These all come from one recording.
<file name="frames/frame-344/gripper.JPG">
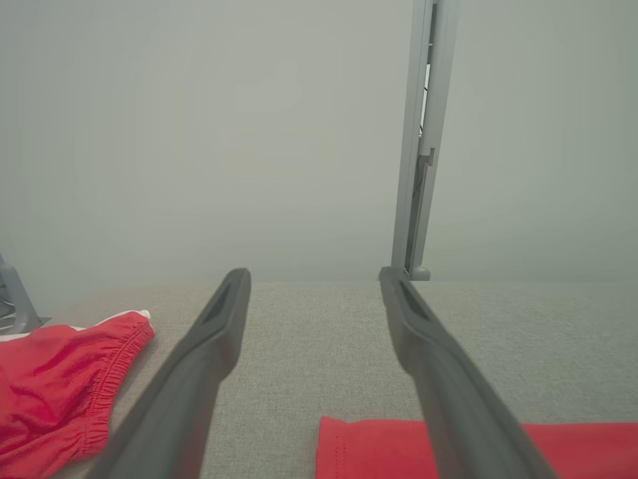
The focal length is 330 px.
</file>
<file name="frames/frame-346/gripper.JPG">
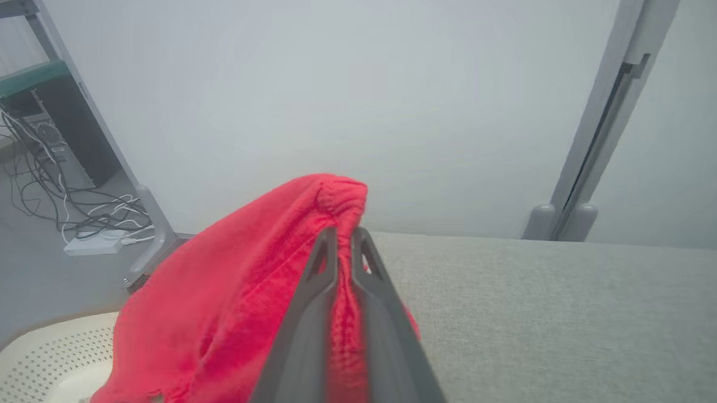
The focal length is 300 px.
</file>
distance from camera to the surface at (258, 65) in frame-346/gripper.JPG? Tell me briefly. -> Estimated at 511 millimetres.
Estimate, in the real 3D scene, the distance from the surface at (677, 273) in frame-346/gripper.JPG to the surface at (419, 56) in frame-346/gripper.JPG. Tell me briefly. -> Roughly 400 millimetres in a straight line.
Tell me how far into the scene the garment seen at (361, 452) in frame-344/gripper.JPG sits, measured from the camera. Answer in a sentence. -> I'd estimate 221 millimetres.
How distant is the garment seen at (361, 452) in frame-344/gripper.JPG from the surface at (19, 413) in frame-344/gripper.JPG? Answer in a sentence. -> It's about 237 millimetres.
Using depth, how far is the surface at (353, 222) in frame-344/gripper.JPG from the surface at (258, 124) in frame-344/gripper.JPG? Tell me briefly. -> Just about 277 millimetres.
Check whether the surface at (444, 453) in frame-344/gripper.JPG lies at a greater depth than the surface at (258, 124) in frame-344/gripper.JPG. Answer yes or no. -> No
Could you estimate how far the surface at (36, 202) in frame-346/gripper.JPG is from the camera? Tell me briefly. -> 1184 millimetres or so.
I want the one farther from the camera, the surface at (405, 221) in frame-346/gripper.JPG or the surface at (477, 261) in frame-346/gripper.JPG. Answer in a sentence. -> The surface at (405, 221) in frame-346/gripper.JPG is the farther one.
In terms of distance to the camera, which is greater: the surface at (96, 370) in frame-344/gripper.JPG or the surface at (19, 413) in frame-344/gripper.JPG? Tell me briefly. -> Farther: the surface at (96, 370) in frame-344/gripper.JPG
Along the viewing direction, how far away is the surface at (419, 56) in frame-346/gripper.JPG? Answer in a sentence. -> It's about 458 millimetres away.
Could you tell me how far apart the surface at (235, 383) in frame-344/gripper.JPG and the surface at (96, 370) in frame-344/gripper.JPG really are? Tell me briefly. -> Roughly 113 millimetres in a straight line.
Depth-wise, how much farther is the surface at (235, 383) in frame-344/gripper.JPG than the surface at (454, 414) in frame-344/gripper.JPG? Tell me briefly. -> Around 222 millimetres, I think.
